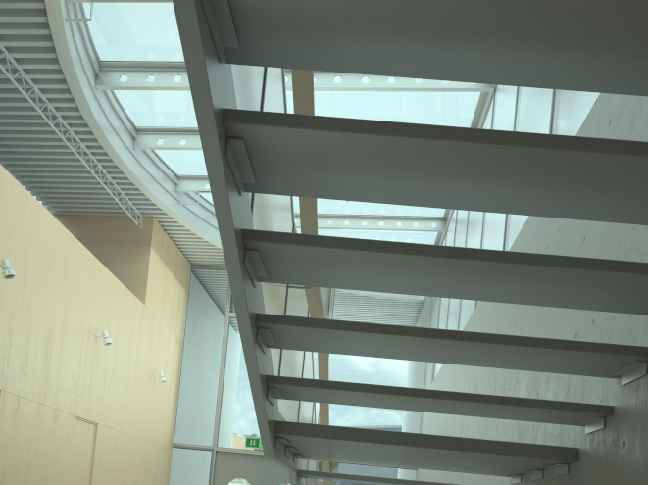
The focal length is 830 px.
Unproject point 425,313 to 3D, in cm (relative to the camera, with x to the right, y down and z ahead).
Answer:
(196, 134, 1630)

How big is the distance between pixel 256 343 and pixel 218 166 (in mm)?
1023

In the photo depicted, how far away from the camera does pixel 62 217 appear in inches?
550

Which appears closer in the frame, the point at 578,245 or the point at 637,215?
the point at 637,215

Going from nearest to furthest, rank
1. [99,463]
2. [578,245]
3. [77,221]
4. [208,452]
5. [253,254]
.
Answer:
[253,254] → [578,245] → [99,463] → [77,221] → [208,452]

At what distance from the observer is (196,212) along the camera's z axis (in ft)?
46.8

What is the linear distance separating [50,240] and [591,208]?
25.9 feet

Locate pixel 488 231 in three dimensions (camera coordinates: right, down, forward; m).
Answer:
(1.71, -0.09, 9.03)

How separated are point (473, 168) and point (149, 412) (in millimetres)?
12229

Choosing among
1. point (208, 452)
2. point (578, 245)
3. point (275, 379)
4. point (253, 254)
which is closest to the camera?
point (253, 254)

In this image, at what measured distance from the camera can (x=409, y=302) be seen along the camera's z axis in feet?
53.7

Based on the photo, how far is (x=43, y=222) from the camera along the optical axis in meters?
9.41

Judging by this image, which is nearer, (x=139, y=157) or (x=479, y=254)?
(x=479, y=254)

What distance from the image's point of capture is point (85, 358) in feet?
35.2

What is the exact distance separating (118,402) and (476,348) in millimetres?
9748

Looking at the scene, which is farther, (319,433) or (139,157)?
(139,157)

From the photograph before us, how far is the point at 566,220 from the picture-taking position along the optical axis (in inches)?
200

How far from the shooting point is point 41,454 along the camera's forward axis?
9.25m

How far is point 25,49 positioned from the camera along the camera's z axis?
9.05 m

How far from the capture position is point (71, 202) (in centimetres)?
1347

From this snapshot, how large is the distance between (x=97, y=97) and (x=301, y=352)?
5748mm

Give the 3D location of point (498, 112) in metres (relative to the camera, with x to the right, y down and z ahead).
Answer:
(1.84, -1.30, 9.50)

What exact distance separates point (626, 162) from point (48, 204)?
12.2m
